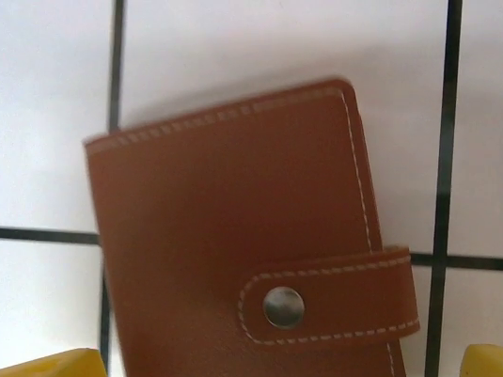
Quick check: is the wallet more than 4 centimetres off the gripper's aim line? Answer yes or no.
no
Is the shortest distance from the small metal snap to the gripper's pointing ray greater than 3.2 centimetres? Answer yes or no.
no
